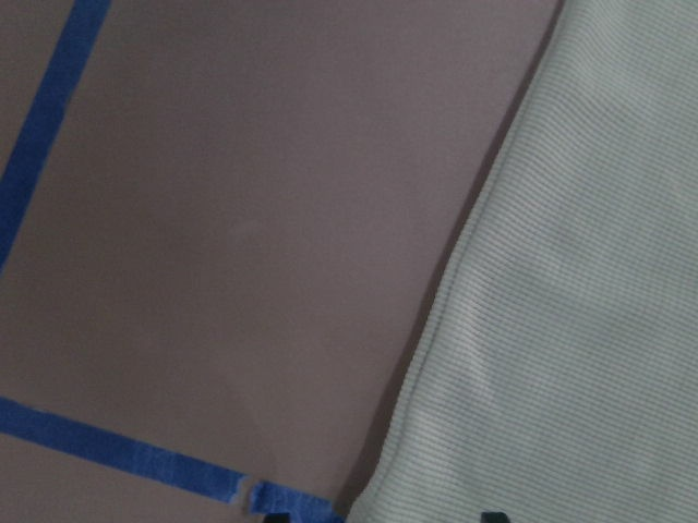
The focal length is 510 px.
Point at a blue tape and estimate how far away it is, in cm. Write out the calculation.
Location: (39, 130)
Opposite edges: (24, 123), (55, 136)
Apparent span = sqrt((55 - 24)^2 + (136 - 123)^2) = 34 px
Physical span ≈ 1.0 cm
Depth = focal length * physical span / apparent span = 510 * 1.0 / 34 = 15.0 cm
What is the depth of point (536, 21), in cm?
17.6
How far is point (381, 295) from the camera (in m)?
0.17
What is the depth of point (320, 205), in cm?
16.6
